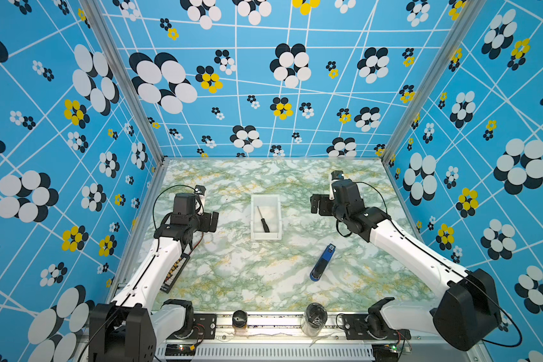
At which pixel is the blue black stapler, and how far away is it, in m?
(315, 273), 0.817 m
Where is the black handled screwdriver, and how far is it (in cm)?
(266, 228), 95.7 cm
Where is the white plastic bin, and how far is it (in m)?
(269, 206), 1.040 m
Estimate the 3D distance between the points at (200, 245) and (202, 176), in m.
0.359
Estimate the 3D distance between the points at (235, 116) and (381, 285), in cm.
89.3
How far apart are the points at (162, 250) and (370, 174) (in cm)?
100.7
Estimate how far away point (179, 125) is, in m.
1.107
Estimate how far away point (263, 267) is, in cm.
87.4
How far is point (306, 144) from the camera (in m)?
1.210
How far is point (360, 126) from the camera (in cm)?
112.5
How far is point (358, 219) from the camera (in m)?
0.589
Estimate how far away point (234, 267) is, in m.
0.878
